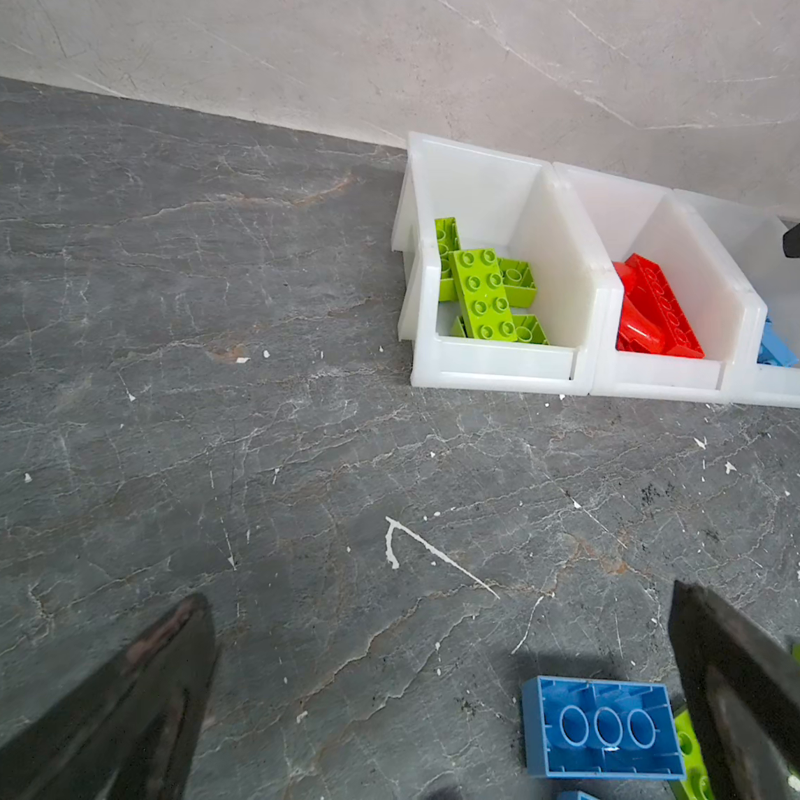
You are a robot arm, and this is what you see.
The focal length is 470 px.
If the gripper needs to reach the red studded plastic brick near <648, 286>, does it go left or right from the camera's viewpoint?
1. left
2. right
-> 2
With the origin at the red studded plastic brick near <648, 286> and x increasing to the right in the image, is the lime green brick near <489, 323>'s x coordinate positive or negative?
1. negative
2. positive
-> 1
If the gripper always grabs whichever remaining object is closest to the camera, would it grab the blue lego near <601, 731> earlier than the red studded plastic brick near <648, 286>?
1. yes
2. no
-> 1
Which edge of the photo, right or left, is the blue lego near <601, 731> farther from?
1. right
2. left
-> 2
